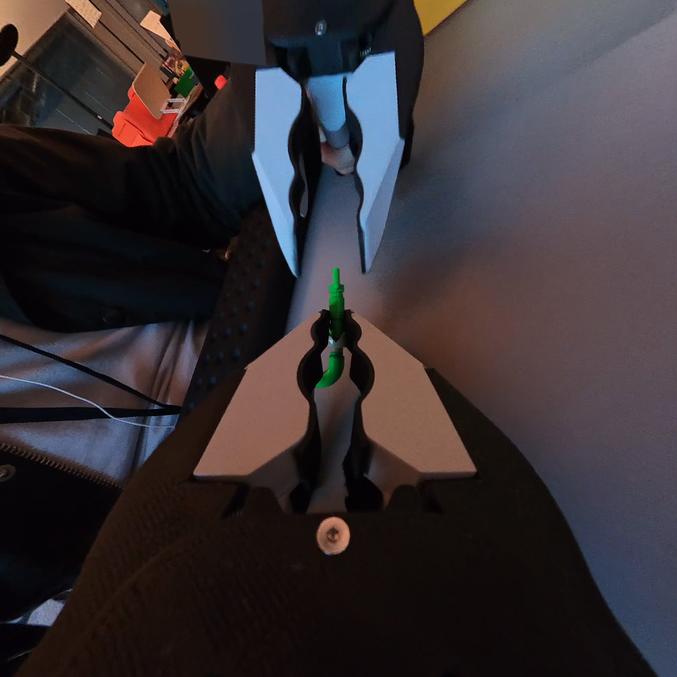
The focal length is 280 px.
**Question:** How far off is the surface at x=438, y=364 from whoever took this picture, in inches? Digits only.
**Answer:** 5.4

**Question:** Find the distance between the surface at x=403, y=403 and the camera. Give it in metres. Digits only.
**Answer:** 0.082

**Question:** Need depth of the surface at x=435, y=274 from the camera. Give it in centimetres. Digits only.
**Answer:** 15.8

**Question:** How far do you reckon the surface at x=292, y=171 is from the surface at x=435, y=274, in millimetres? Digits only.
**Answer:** 93

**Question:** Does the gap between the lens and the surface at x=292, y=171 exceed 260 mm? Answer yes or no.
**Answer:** no

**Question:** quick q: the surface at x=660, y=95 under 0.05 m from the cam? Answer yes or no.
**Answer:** no

